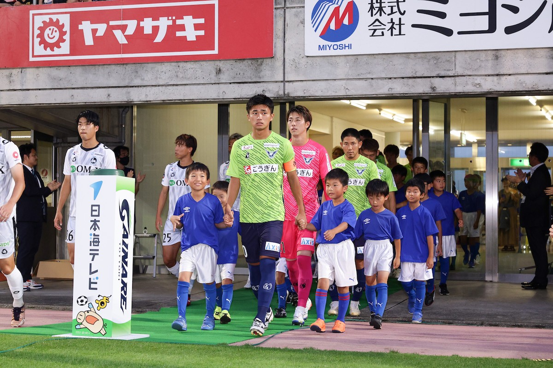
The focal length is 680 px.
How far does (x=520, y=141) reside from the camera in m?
10.6

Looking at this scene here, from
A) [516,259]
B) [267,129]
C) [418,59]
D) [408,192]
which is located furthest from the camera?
[516,259]

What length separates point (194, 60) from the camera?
945 centimetres

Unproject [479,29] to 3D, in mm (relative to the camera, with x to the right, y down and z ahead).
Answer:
(2541, -1946, 8562)

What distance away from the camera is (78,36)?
9.85 metres

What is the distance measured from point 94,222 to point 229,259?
5.42 feet

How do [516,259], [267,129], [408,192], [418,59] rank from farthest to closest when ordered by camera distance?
[516,259]
[418,59]
[408,192]
[267,129]

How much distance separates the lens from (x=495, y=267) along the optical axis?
34.3 feet

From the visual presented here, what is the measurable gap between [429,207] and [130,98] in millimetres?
4410

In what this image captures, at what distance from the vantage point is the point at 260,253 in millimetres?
5996

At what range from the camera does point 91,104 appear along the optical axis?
985 cm

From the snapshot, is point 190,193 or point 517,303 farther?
point 517,303

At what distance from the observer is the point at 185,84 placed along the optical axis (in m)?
9.48

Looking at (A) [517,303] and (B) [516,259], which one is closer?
(A) [517,303]

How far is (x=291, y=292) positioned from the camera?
823 cm

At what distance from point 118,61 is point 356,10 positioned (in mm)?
3421

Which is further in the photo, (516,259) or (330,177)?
(516,259)

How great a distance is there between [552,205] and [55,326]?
745cm

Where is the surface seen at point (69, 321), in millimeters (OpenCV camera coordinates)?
(-2057, 1366, 6777)

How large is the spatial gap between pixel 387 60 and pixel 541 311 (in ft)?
11.8

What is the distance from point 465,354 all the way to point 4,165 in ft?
14.6

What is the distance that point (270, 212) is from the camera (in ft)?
19.6

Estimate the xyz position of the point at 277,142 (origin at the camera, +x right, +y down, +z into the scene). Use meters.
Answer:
(0.01, -0.37, 6.13)
